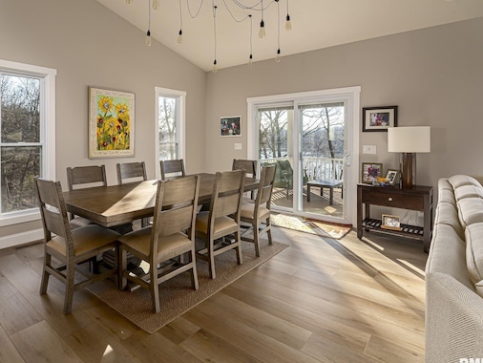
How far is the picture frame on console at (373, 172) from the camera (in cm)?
405.9
